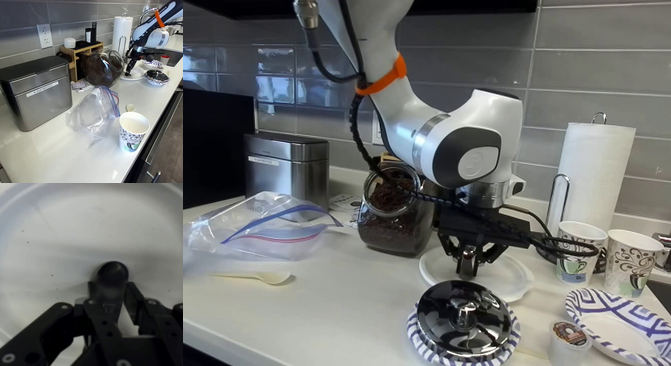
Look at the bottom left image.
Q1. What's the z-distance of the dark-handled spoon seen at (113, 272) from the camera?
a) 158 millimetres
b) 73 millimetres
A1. a

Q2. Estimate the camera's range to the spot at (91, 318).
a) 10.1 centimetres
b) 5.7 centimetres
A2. a

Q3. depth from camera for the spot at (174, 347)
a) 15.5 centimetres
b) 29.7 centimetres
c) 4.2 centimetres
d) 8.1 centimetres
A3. d

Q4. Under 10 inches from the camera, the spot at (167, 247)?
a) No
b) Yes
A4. b

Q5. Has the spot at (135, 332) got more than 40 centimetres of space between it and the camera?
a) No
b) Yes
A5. a

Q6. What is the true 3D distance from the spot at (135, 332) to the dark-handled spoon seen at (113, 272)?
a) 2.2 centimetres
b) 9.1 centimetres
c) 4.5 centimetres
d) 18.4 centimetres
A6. b

